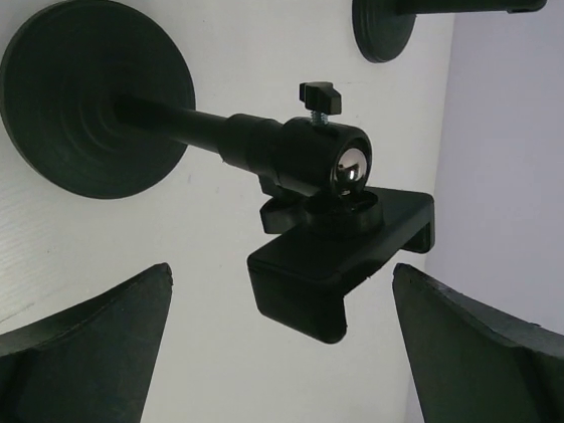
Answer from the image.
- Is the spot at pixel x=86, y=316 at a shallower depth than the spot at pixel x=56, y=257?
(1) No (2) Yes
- 2
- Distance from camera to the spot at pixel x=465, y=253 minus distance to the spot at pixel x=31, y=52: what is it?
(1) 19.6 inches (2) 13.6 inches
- 1
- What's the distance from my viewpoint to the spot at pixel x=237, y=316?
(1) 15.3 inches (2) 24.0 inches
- 1
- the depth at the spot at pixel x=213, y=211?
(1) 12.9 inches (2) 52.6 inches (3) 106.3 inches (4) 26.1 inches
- 1
